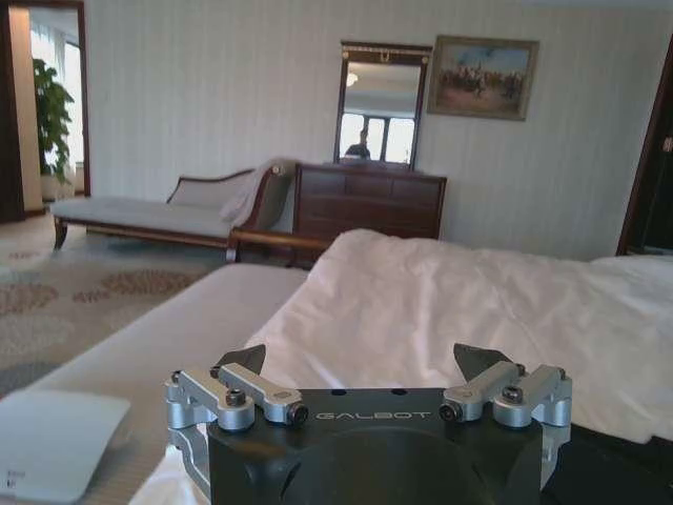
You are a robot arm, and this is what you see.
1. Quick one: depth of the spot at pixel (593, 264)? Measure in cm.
158.5 centimetres
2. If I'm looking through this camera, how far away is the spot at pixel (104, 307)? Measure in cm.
230.2 centimetres
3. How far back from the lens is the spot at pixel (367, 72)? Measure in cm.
343.7 centimetres
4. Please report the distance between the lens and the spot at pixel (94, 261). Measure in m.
3.129 metres
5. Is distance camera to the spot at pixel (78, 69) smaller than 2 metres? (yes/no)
no
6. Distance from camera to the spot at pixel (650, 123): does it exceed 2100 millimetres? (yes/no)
yes
